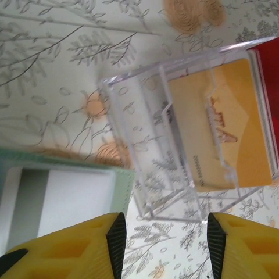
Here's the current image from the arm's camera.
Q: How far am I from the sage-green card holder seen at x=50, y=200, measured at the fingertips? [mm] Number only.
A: 66
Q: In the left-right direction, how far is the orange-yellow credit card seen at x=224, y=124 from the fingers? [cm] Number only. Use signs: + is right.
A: 3.9
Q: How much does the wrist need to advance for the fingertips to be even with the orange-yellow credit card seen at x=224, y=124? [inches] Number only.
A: 2.8
